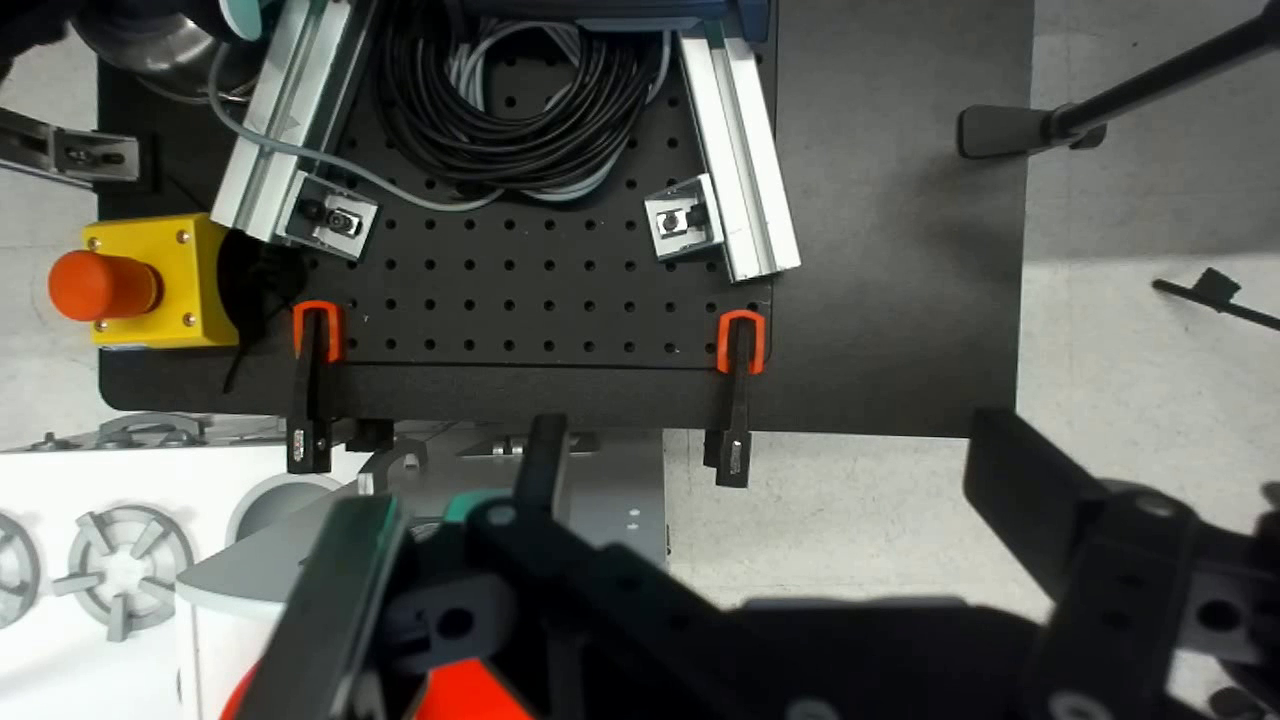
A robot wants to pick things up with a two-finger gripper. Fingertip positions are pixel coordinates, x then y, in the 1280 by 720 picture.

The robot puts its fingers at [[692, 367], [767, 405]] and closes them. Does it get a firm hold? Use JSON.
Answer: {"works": true}

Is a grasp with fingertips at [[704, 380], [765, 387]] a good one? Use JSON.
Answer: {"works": true}

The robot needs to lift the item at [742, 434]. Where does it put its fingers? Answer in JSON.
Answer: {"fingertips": [[709, 394], [760, 395]]}

